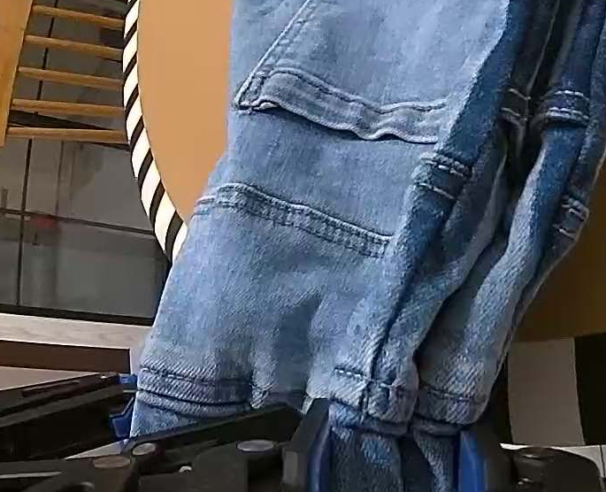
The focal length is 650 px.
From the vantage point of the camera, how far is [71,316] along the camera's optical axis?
6.257 ft

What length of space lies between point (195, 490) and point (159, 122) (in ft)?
1.31

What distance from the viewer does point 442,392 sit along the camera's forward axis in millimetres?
127

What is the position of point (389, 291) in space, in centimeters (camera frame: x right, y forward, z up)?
(1.7, 13.0, -0.9)

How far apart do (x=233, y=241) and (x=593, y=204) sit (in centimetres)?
10.0

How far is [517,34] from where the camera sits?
0.14 m

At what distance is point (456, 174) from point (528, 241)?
0.02 m

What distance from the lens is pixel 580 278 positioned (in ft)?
0.56

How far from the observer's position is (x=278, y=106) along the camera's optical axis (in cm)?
17.7

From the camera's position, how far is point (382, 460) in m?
0.12

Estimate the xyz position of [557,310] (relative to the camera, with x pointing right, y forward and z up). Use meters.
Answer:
(0.072, 0.176, -0.018)

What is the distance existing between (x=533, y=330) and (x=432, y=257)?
2.61 inches

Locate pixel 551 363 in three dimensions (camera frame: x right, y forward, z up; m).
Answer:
(0.070, 0.175, -0.033)

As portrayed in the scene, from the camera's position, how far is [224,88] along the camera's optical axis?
0.39m

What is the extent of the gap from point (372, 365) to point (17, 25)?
0.87m

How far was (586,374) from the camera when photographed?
0.541 ft

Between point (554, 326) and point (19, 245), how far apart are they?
6.505ft

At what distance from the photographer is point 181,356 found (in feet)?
0.56
